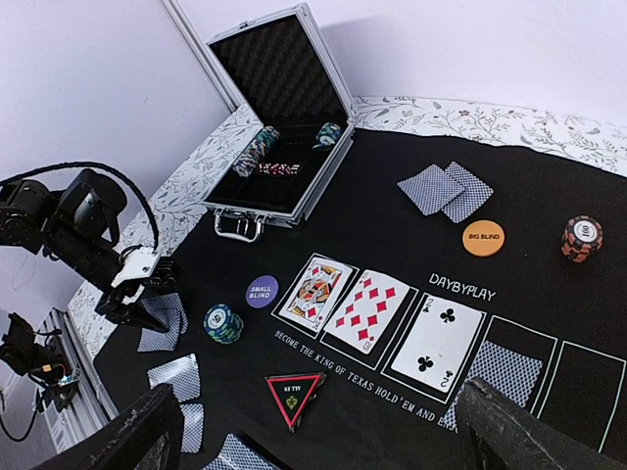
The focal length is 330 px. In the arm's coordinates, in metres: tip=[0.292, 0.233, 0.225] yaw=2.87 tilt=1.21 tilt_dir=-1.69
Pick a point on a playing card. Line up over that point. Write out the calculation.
Playing card: at (373, 301)
Where the gripper would land: (412, 447)
Offset right in the image ≈ -0.018 m
Offset up in the image ≈ 0.155 m
Image right, in the arm's axes = (cos(yaw), sin(yaw)) = (cos(2.87), sin(2.87)) = (-0.963, 0.268)
Image up, in the arm's axes = (-sin(yaw), cos(yaw)) = (-0.268, -0.963)
Move = offset right · image right + offset up · image up = -0.018 · (-0.963, 0.268) + 0.155 · (-0.268, -0.963) = (-0.024, -0.154) m
Goal = tip + move = (0.292, 0.233) + (-0.024, -0.154) = (0.268, 0.079) m
Distance to move = √((-0.024)² + (-0.154)²) = 0.156 m
Lined up before moving (within 0.02 m)? 0.156 ≥ 0.02, so no
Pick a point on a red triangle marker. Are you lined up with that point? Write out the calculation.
Red triangle marker: at (292, 391)
Where the gripper would land: (412, 447)
Offset right in the image ≈ -0.110 m
Offset up in the image ≈ 0.068 m
Image right, in the arm's axes = (cos(yaw), sin(yaw)) = (cos(2.87), sin(2.87)) = (-0.963, 0.268)
Image up, in the arm's axes = (-sin(yaw), cos(yaw)) = (-0.268, -0.963)
Move = offset right · image right + offset up · image up = -0.110 · (-0.963, 0.268) + 0.068 · (-0.268, -0.963) = (0.088, -0.095) m
Goal = tip + move = (0.292, 0.233) + (0.088, -0.095) = (0.380, 0.138) m
Distance to move = √(0.088² + (-0.095)²) = 0.129 m
Lined up (within 0.02 m)? 0.129 ≥ 0.02, so no
